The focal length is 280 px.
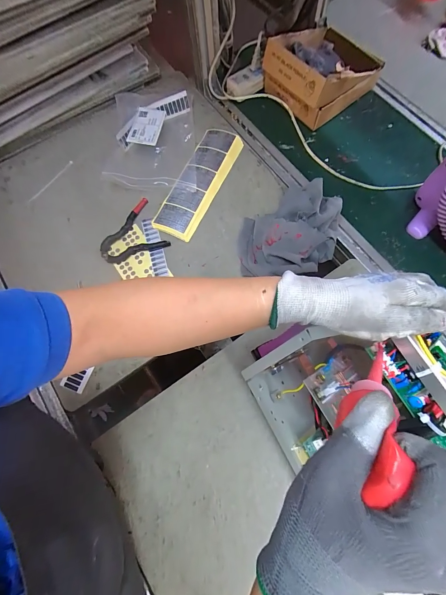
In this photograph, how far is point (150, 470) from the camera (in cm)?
46.4

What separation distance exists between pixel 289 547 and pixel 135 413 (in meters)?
0.391

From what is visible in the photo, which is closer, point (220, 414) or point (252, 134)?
point (220, 414)

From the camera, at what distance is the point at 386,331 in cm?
23.3

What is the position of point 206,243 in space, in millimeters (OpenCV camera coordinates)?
(-34, -111, 577)

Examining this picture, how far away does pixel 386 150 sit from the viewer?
0.638 meters

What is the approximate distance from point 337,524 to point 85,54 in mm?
831

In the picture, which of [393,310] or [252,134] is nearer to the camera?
[393,310]

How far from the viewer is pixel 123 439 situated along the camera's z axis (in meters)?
0.481

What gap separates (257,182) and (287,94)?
0.233 metres

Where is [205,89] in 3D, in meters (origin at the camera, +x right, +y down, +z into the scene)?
(-0.040, -0.497, 0.667)

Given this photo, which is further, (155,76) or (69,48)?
(155,76)

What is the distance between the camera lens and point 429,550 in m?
0.123

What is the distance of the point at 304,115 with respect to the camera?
640 millimetres

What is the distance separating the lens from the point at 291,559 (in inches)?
6.22

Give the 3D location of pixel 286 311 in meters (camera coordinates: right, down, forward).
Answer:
(0.057, 0.013, 0.252)

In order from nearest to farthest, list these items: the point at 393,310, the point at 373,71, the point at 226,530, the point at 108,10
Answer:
the point at 393,310 < the point at 226,530 < the point at 108,10 < the point at 373,71

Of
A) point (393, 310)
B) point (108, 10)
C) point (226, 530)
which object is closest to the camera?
point (393, 310)

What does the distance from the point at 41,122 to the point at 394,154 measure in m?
0.818

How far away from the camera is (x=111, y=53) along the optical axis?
619mm

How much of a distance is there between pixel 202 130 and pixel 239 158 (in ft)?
0.360

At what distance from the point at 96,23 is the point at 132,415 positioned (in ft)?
2.434

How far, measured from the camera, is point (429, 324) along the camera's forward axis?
0.766 feet
